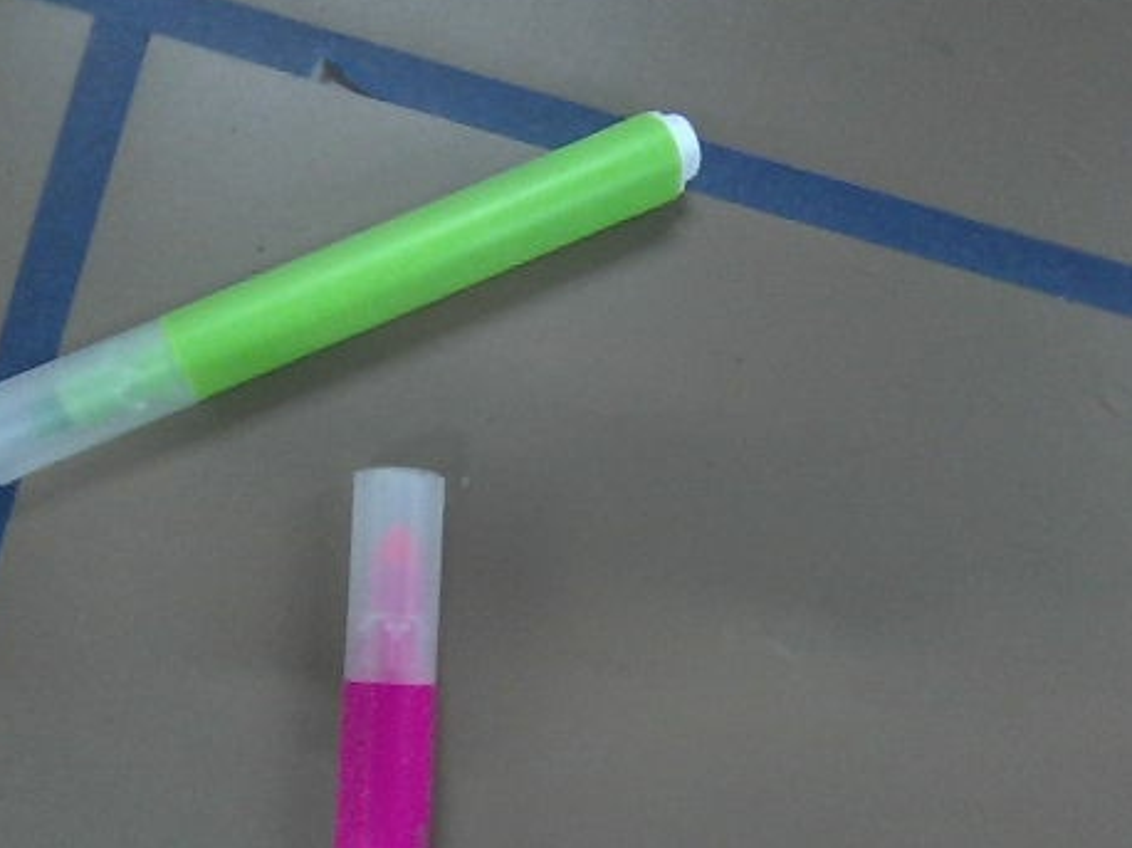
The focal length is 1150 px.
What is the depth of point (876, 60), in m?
0.22
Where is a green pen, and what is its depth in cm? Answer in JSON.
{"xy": [601, 179], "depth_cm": 19.7}
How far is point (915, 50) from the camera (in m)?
0.22
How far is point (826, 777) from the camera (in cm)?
20.3
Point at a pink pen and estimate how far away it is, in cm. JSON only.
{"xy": [394, 597], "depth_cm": 18.7}
